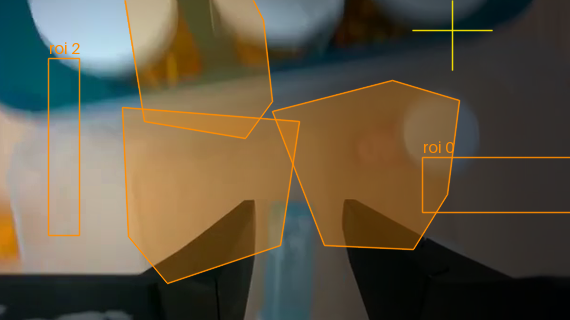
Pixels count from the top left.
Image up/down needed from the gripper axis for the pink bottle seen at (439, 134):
up
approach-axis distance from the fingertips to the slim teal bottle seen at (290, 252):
3.9 cm
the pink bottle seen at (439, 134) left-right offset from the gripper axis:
right: 4.6 cm
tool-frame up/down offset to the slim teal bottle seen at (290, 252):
down: 4.8 cm
